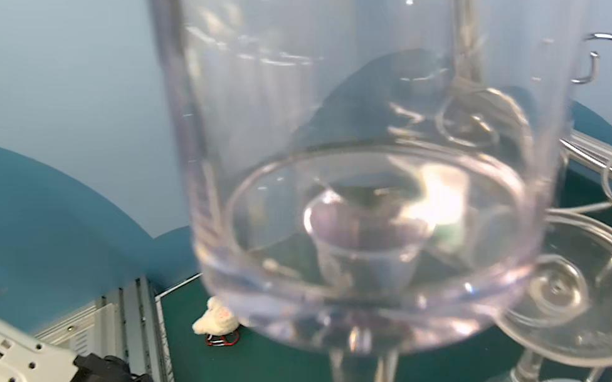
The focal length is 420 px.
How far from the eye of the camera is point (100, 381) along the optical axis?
470 mm

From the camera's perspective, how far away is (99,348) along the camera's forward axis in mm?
701

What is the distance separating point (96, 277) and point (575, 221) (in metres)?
0.784

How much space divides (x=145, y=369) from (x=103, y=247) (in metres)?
0.224

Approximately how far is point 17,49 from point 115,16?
0.416 ft

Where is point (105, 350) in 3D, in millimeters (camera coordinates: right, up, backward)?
(-310, -235, -694)

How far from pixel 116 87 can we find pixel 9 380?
38.7 cm

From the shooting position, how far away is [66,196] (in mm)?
704

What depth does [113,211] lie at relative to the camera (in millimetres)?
740

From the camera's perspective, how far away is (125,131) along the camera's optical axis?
69.3 centimetres

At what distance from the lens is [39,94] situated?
2.078ft

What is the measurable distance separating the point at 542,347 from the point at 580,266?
0.143ft

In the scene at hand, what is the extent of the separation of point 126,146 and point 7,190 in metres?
0.170

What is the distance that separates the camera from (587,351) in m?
0.135

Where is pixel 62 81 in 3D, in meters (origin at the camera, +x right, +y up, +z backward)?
(-0.332, 0.142, -0.635)

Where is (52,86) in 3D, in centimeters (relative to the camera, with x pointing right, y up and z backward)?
(-34.5, 13.4, -63.5)

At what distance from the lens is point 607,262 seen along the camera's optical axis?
157 mm

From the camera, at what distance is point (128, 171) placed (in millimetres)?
720
